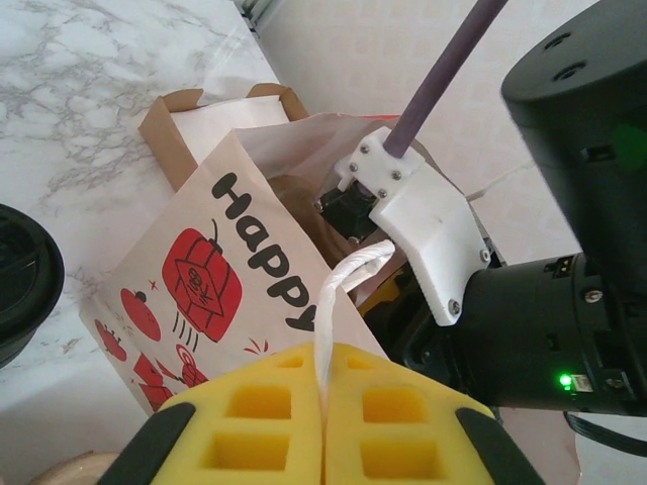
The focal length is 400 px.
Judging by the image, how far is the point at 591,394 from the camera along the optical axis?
0.125 metres

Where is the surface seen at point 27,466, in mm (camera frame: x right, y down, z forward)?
(-192, 147, 256)

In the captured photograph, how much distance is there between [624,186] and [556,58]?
0.036m

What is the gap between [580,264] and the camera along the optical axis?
13.4 cm

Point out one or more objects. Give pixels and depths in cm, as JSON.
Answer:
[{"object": "brown cardboard box", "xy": [216, 110], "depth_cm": 45.8}]

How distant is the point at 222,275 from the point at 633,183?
0.140 m

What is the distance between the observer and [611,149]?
78 millimetres

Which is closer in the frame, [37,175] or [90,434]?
[90,434]

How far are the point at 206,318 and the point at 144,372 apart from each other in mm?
124

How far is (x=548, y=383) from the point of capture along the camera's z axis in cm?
13.2

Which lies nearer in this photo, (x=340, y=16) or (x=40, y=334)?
(x=40, y=334)

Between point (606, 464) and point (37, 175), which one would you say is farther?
point (606, 464)

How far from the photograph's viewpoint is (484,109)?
0.531m

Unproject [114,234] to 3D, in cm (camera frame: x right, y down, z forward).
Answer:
(-18.7, -0.5, 35.5)

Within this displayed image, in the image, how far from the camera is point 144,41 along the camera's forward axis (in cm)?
47.0

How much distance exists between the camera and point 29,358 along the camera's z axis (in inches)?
10.96

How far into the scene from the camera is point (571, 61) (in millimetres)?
88

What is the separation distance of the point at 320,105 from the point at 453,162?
9.78 inches
